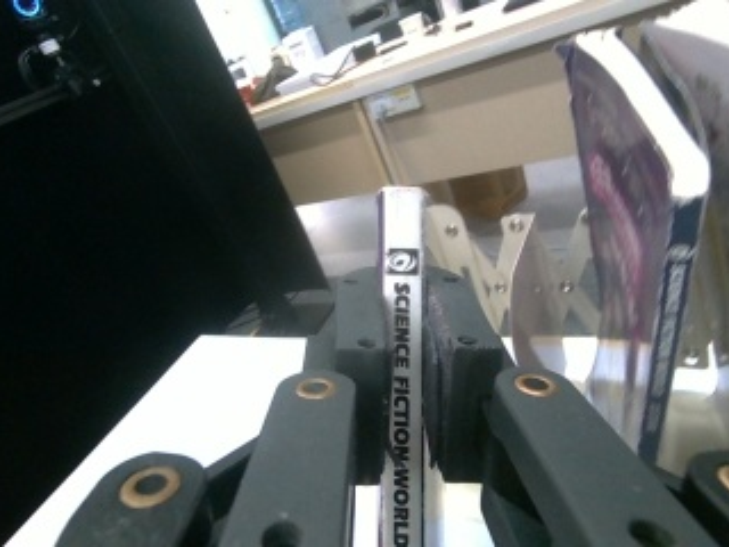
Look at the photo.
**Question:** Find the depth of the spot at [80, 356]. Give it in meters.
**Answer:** 1.33

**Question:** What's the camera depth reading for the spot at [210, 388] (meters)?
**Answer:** 0.59

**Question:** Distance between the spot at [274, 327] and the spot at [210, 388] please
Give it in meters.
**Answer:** 1.21

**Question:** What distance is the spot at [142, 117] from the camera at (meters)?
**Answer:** 1.44

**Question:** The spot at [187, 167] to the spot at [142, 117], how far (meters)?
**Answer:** 0.19

